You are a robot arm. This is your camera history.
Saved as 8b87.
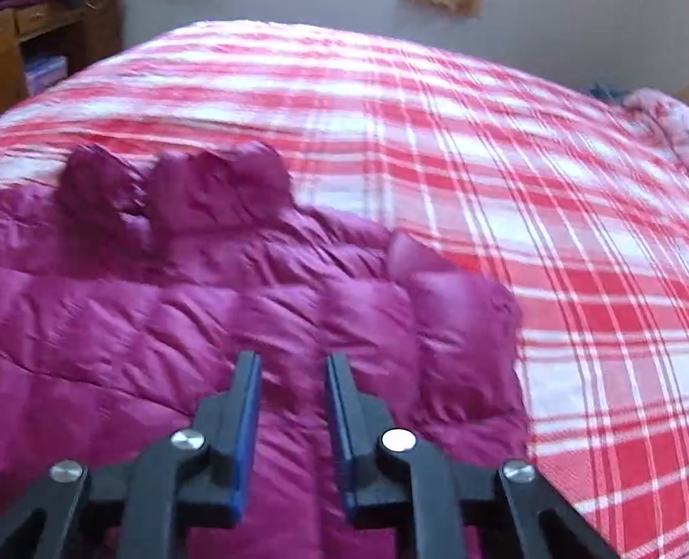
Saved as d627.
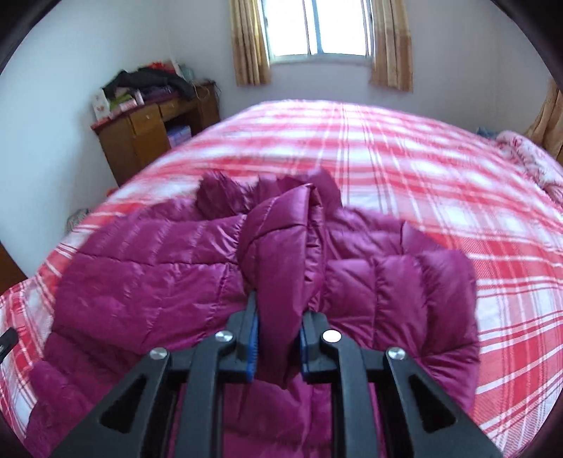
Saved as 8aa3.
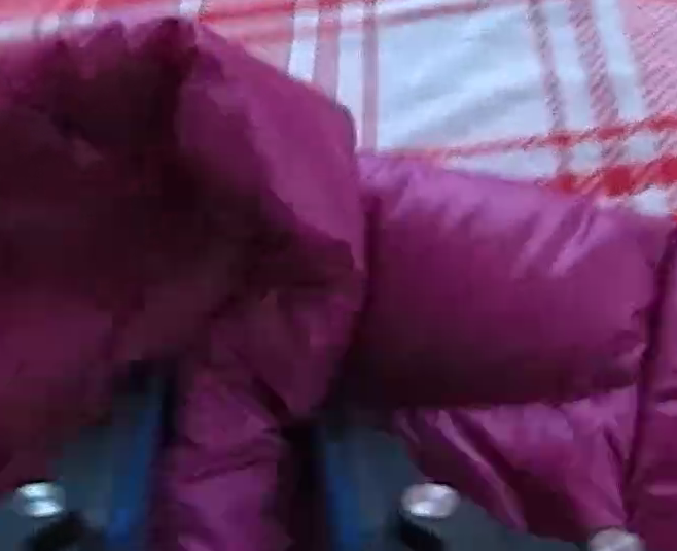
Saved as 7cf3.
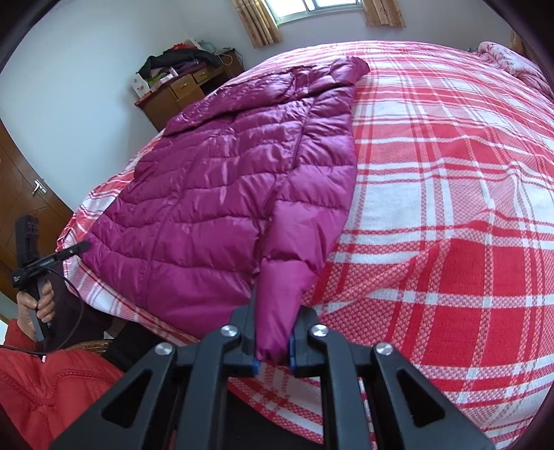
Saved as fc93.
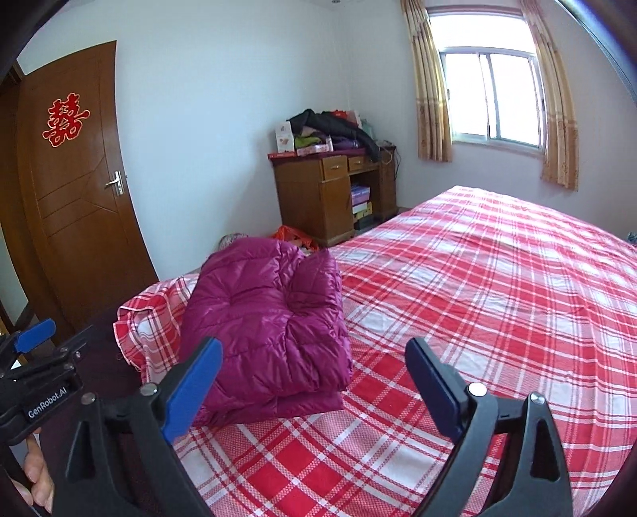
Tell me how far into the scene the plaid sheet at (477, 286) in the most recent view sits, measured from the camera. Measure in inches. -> 16.1 in.
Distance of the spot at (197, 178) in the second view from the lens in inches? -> 15.0 in.
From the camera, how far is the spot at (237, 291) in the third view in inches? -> 4.3 in.
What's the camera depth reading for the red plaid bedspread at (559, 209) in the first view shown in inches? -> 15.4 in.
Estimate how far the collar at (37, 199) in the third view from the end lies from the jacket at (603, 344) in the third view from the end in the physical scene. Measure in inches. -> 4.3 in.
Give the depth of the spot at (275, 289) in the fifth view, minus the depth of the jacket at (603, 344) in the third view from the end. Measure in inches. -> 9.1 in.
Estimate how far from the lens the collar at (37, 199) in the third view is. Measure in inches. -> 4.5 in.
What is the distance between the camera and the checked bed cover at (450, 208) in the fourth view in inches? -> 4.2 in.
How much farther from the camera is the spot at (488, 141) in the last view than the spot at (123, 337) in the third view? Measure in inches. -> 54.7 in.
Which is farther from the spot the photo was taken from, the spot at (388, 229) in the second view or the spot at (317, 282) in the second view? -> The spot at (388, 229) in the second view.
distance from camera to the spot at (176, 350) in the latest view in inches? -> 13.2 in.
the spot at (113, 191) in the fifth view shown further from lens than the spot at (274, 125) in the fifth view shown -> No.
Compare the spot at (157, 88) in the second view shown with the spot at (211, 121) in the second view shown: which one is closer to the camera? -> The spot at (157, 88) in the second view shown.
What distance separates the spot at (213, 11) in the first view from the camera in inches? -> 65.2 in.
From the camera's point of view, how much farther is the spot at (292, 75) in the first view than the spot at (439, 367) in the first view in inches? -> 16.8 in.
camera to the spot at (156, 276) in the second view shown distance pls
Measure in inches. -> 7.1 in.
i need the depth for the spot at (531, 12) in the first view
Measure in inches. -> 58.2 in.
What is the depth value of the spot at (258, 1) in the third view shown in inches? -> 7.1 in.
